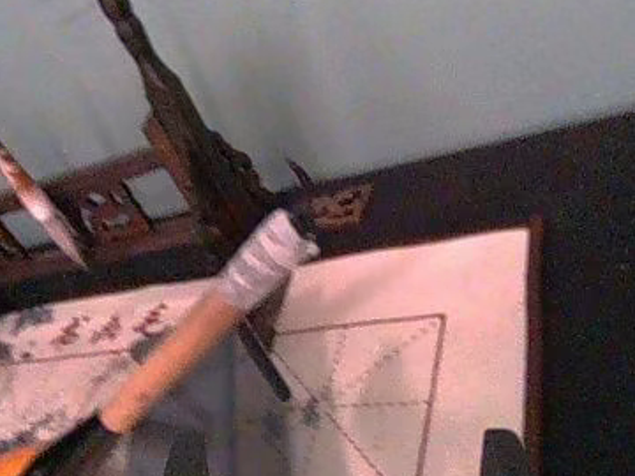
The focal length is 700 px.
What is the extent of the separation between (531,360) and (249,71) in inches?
9.99

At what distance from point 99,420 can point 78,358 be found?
0.19m

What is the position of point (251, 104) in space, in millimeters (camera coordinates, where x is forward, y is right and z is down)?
(451, -43, -87)

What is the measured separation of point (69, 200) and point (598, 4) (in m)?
0.30

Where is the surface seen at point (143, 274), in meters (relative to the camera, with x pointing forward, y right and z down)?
(0.464, -0.116, 0.024)

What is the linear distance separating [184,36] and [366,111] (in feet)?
0.40

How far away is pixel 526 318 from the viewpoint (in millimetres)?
296

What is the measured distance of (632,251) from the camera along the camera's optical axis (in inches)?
12.07

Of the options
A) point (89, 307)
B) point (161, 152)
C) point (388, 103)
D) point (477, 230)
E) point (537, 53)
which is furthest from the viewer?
point (89, 307)

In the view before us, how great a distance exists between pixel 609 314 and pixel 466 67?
175mm

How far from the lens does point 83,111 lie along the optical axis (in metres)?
0.49

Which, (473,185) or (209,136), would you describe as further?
(473,185)

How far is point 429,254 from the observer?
0.36 meters

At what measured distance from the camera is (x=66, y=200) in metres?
0.38

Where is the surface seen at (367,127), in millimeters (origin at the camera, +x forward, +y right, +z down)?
(441, 32, -70)

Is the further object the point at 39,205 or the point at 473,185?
the point at 473,185

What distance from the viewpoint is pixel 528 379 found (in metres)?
0.27

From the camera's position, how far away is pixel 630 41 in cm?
36.6

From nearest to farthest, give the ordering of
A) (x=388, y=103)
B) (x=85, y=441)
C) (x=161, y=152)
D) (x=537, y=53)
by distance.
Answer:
(x=85, y=441)
(x=161, y=152)
(x=537, y=53)
(x=388, y=103)

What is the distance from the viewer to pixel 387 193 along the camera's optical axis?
0.42 metres

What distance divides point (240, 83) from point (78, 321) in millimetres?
188

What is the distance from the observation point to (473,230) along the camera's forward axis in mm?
359

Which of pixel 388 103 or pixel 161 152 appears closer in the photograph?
pixel 161 152
